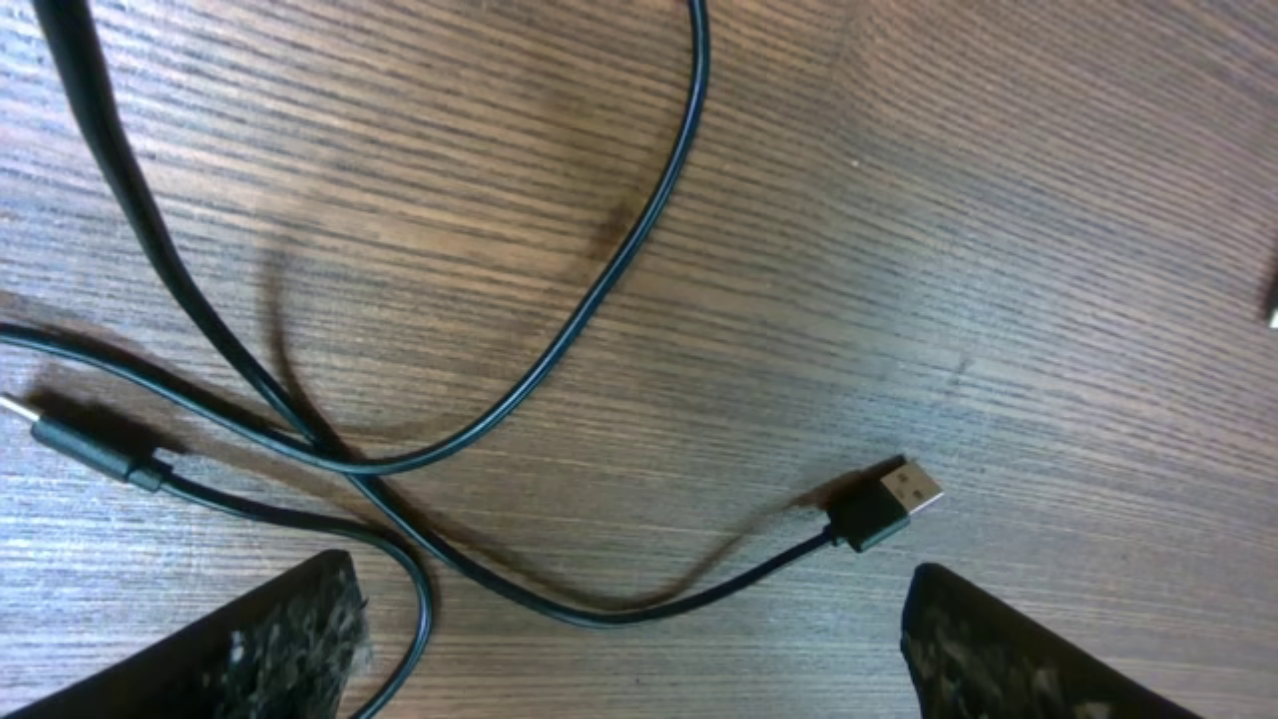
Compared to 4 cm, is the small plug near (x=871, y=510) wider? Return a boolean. False
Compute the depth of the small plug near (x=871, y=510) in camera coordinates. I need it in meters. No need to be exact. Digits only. 0.17
